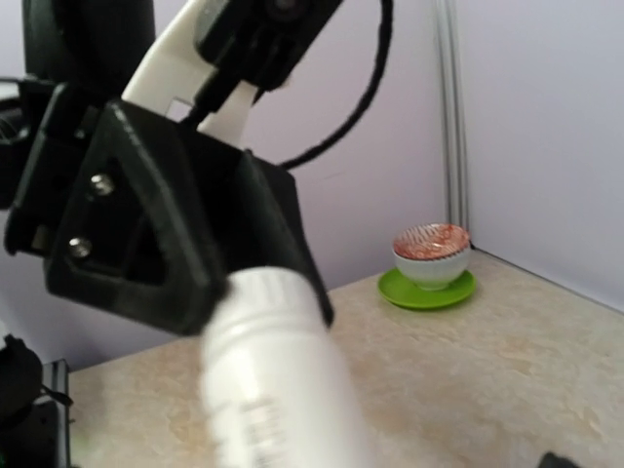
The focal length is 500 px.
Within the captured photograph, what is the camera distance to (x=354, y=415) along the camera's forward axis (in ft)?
0.304

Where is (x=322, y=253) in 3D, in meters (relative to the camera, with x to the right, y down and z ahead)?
(0.026, 0.034, 0.852)

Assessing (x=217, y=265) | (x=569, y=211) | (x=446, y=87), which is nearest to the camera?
(x=217, y=265)

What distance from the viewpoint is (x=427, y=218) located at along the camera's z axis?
3.074ft

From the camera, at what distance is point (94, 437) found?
0.529m

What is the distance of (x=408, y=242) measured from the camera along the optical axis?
79.4 cm

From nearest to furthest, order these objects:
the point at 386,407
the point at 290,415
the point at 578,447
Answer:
1. the point at 290,415
2. the point at 578,447
3. the point at 386,407

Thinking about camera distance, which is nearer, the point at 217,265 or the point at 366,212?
the point at 217,265

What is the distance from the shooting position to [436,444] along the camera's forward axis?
0.462 metres

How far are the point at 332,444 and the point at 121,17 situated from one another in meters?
0.204

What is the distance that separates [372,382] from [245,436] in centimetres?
50.9

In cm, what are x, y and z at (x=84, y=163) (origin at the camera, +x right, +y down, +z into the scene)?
(-6.8, -2.2, 14.4)

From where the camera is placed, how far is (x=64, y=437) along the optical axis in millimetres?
525

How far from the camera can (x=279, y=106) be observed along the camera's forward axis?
0.750m

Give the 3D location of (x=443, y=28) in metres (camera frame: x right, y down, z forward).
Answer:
(0.240, -0.363, 0.825)

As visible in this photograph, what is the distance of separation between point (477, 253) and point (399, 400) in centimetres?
41.6

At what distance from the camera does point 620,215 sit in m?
0.622

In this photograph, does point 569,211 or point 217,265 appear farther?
point 569,211

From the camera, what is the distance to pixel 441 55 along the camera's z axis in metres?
0.847

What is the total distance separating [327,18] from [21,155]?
0.174 metres

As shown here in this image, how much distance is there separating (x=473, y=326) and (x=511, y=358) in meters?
0.088

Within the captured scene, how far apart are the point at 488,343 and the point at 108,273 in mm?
560

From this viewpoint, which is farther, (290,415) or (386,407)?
(386,407)
